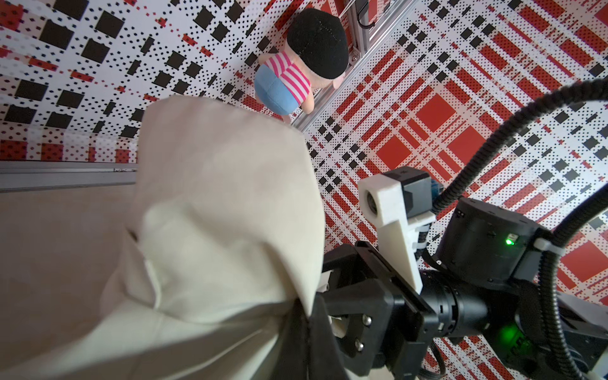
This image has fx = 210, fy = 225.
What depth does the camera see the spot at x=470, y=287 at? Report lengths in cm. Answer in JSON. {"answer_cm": 20.1}
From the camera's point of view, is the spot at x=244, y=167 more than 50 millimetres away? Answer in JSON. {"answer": true}
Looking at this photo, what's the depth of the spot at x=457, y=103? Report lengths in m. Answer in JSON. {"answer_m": 0.555}
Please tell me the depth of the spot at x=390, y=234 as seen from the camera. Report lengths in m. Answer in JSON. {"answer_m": 0.174}
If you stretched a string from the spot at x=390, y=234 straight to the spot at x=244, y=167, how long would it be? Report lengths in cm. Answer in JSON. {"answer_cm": 14.1}
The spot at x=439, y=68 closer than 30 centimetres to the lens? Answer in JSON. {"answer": false}
